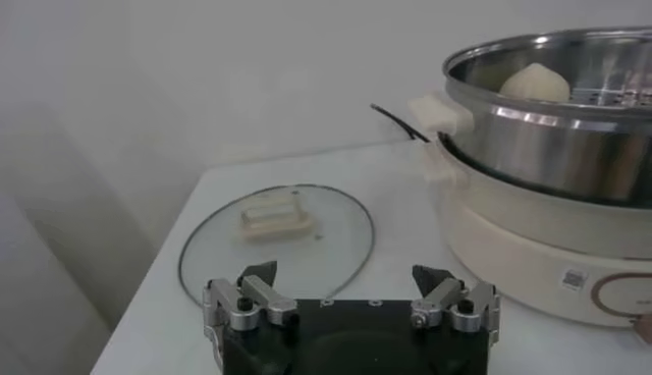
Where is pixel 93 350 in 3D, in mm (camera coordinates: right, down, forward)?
(-480, 327, 676)

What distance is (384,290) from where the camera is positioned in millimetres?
372

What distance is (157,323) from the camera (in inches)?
14.89

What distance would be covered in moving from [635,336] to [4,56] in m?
0.940

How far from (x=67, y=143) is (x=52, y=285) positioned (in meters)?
0.272

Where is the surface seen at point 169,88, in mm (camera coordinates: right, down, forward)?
(-292, -186, 611)

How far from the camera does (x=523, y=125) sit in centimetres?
25.5

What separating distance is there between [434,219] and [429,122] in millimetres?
198

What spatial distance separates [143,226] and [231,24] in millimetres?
494

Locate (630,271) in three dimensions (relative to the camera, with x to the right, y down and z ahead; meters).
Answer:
(0.243, 0.066, 0.267)

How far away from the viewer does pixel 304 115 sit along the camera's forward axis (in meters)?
0.649

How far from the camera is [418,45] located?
1.927 ft

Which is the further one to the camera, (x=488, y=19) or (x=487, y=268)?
(x=488, y=19)

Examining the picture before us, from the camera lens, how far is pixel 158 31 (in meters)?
0.562

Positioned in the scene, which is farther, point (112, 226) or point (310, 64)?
point (112, 226)

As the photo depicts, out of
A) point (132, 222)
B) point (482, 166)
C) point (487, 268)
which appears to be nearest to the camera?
point (482, 166)

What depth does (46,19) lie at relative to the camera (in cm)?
54.5

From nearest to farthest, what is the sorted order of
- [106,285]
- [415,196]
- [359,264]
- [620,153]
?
[620,153]
[359,264]
[415,196]
[106,285]

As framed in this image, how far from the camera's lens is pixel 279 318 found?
0.479 feet

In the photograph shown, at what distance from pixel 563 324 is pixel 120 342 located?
455 mm

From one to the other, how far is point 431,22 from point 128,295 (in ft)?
3.141

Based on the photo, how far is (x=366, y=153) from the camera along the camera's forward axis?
659 millimetres

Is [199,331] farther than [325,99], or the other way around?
[325,99]
